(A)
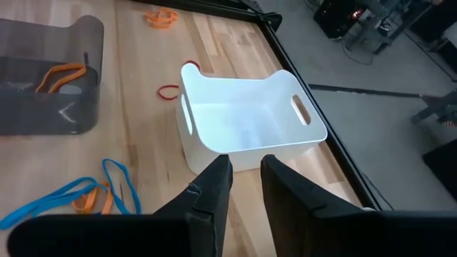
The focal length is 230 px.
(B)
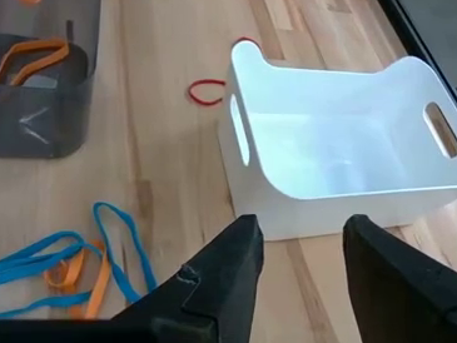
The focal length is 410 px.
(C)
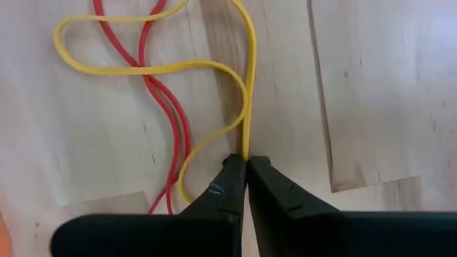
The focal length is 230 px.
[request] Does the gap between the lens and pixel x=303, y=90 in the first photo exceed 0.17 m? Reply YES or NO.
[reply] YES
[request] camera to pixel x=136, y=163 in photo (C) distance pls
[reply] 0.109 m from the camera.
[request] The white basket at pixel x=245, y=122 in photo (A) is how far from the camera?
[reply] Approximately 0.394 m.
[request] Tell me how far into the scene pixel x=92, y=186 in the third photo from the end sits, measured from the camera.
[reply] Looks like 0.250 m.
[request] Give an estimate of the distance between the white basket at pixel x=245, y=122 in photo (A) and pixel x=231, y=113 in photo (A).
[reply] Somewhere around 0.030 m.
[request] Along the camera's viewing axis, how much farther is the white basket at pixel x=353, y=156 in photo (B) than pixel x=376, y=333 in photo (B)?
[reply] I'd say 0.295 m.
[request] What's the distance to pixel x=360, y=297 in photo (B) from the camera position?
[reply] Estimated at 0.089 m.
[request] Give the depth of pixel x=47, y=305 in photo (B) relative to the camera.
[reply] It's roughly 0.253 m from the lens.
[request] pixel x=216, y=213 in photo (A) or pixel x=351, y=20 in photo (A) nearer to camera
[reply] Pretty sure it's pixel x=216, y=213 in photo (A).
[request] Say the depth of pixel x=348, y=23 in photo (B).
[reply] 0.509 m from the camera.
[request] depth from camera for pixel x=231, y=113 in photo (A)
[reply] It's 0.394 m away.
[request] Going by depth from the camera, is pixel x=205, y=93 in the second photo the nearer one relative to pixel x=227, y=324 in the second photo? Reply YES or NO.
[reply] NO
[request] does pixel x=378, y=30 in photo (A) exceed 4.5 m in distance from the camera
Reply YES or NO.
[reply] NO
